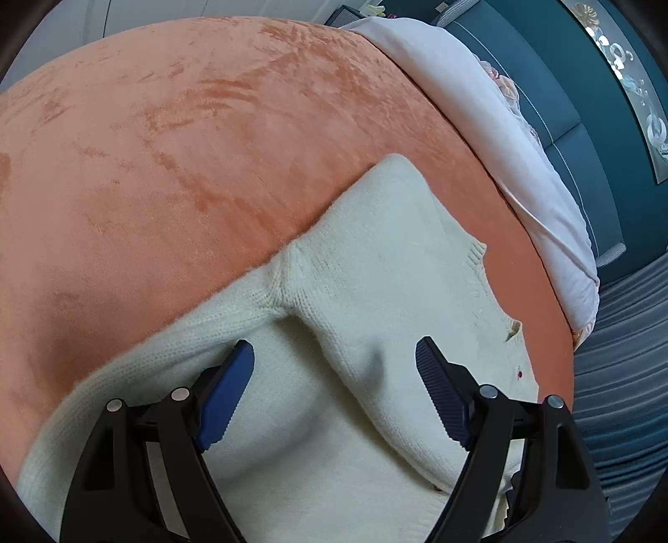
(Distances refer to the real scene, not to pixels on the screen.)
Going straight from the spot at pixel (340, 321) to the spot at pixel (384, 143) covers 24 centimetres.
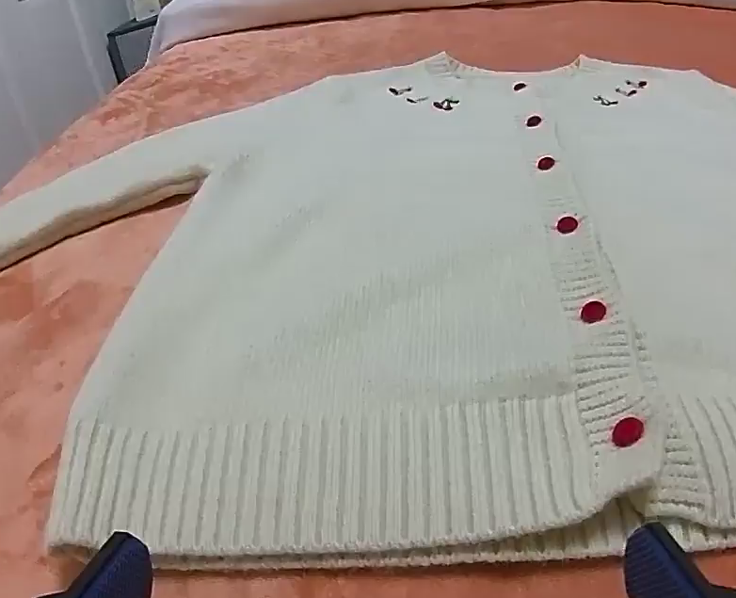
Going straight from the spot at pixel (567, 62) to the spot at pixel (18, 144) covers 136 centimetres.
